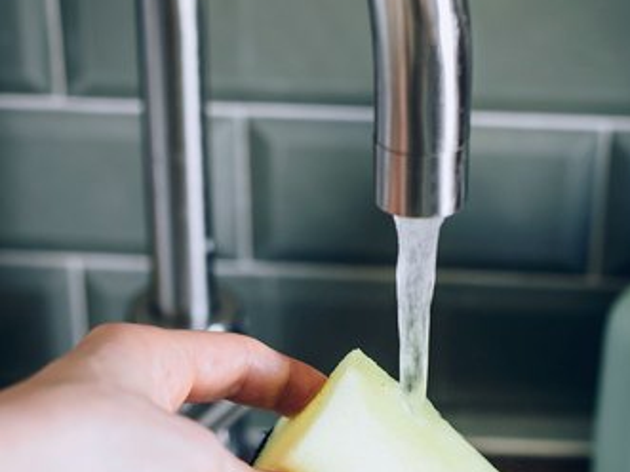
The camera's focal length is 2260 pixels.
**Question:** What's the distance to the faucet base from the camera position? Report lengths in cm. Roughly is fine. Answer in a sentence.
**Answer:** It's 79 centimeters away.

**Question:** Camera distance of pixel (71, 54)? Report lengths in cm. Roughly is fine. Tell me briefly.
**Answer:** 85 centimeters or so.

**Question:** Please tell me the depth of pixel (39, 134) as seen from the camera. Report lengths in cm. Roughly is fine. Answer in a sentence.
**Answer:** Its depth is about 87 centimeters.

**Question:** How far is the faucet base located at (214, 320) from pixel (71, 54)? Report lengths in cm. Roughly is fine. Tell me briefly.
**Answer:** About 13 centimeters, straight-line.

